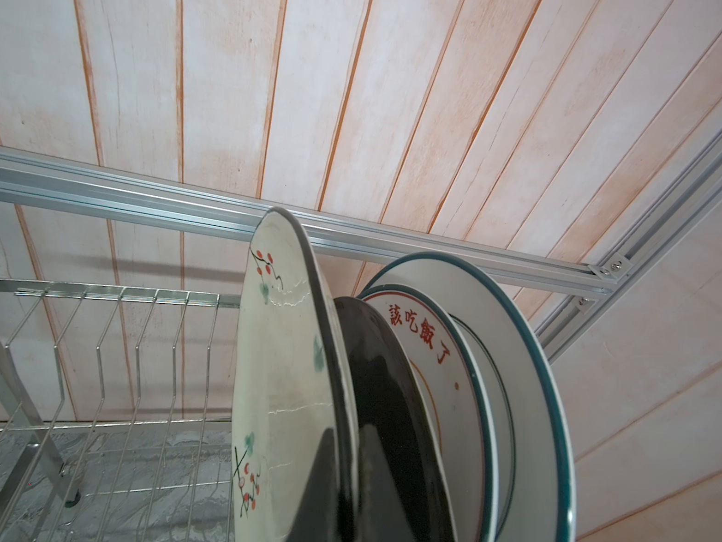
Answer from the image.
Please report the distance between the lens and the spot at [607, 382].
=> 48.4 centimeters
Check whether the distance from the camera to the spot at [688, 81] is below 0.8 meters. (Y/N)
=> Y
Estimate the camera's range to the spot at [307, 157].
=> 31.9 centimeters
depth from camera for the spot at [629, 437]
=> 45.1 centimeters
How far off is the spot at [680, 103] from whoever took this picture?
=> 35.1 centimeters
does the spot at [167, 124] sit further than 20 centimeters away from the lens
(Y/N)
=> Y
